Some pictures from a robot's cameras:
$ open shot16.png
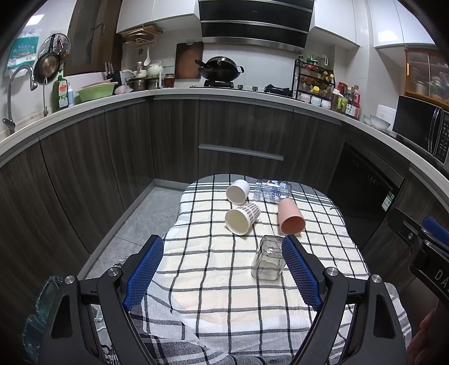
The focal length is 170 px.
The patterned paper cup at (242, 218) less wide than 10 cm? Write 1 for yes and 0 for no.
1
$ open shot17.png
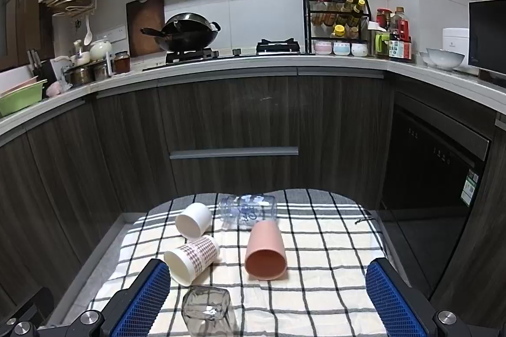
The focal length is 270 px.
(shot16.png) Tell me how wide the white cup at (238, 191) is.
7.0 cm
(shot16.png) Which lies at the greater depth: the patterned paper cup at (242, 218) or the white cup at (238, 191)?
I think the white cup.
